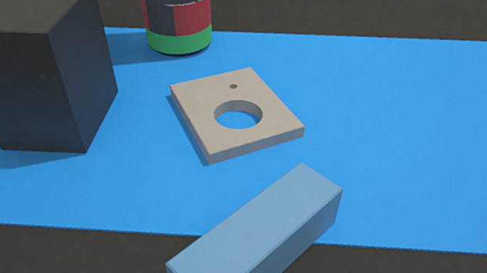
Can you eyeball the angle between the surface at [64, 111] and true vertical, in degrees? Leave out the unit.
0
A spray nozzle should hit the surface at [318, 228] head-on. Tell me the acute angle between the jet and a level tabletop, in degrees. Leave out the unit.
0
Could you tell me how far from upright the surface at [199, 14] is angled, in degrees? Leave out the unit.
0
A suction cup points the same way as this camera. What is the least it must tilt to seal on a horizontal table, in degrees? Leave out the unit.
50
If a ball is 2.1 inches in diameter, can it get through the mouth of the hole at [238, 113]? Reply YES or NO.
NO
